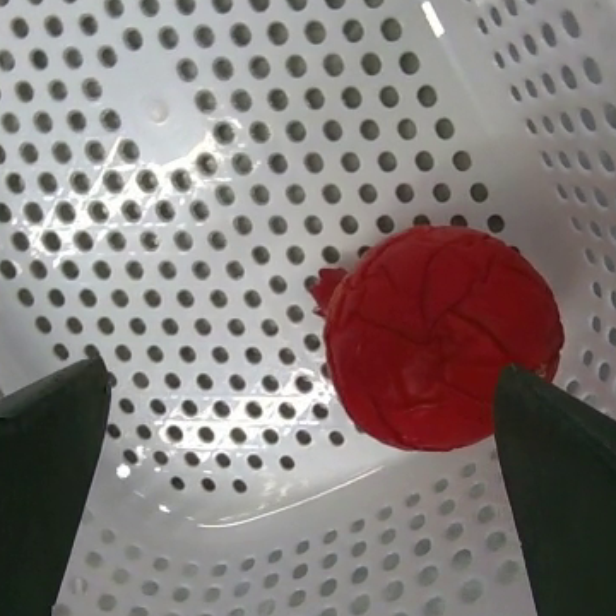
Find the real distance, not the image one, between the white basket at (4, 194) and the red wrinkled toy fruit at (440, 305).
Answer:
16.4 centimeters
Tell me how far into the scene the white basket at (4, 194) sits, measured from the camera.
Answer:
23.9 centimeters
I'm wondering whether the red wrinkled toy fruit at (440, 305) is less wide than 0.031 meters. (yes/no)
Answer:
no
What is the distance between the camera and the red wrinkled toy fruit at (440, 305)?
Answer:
17.0 centimeters
